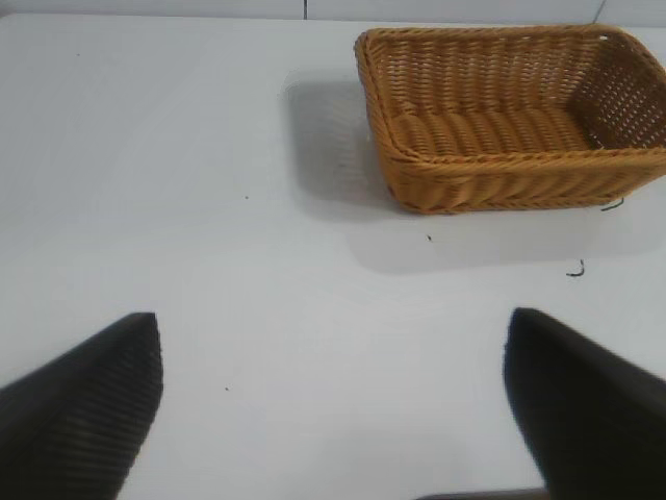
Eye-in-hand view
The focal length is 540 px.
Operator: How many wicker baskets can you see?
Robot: One
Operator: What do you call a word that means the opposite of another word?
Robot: An antonym
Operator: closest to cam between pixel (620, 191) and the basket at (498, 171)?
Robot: the basket at (498, 171)
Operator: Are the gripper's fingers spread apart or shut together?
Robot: Spread apart, so it's open
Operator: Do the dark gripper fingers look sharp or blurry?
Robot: Blurry
